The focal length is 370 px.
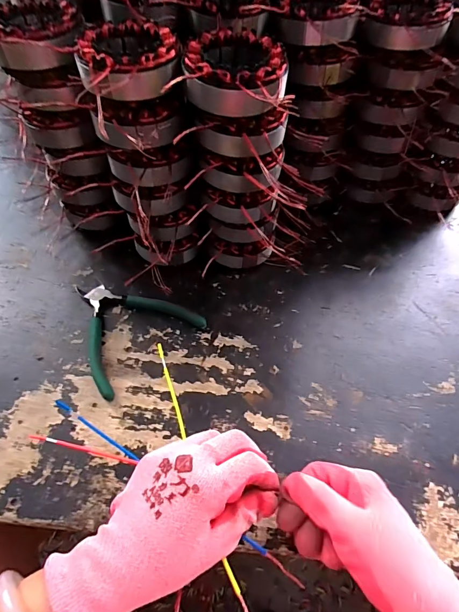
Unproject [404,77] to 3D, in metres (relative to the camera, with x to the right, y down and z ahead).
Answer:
(0.192, -0.251, 0.404)

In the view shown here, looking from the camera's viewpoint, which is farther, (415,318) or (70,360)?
(415,318)

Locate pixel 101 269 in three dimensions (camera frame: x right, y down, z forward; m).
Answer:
(-0.159, -0.046, 0.457)

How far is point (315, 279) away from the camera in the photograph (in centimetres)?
46.1

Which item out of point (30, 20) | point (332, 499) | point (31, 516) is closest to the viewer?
point (332, 499)

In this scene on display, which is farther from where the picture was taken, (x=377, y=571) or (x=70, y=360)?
(x=70, y=360)

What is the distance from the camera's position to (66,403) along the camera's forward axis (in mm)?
359

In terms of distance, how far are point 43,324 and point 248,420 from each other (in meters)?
0.248

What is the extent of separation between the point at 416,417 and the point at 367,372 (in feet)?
0.201

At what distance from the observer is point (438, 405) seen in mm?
373

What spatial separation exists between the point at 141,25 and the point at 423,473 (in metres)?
0.476

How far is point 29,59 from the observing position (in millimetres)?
332

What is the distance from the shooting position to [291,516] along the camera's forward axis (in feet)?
0.858

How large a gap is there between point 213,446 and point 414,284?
0.341 m

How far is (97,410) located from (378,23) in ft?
1.585

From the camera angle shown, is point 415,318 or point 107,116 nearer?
point 107,116

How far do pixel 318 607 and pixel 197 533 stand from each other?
0.684m

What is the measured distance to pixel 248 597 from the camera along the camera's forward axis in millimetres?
720

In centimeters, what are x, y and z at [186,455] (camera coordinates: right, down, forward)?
(-3.0, 10.3, 25.5)

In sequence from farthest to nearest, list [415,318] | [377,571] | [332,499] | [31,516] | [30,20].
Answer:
[415,318], [30,20], [31,516], [332,499], [377,571]

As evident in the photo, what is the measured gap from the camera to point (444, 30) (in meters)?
0.376

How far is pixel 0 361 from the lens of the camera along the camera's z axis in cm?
38.0

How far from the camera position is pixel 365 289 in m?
0.457
